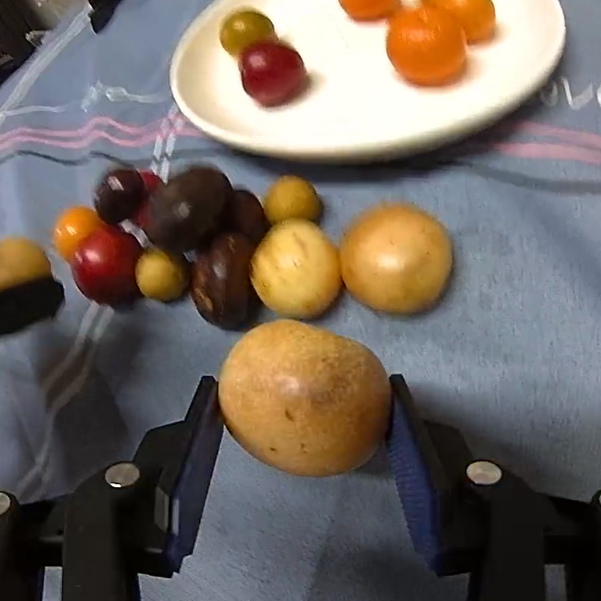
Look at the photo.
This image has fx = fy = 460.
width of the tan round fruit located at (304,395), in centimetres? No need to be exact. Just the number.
4
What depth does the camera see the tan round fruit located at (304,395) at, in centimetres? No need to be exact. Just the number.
10
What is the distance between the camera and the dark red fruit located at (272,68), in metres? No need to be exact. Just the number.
0.24
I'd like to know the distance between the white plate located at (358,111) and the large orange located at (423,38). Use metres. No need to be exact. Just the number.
0.06
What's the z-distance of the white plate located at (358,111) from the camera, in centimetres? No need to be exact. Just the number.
24
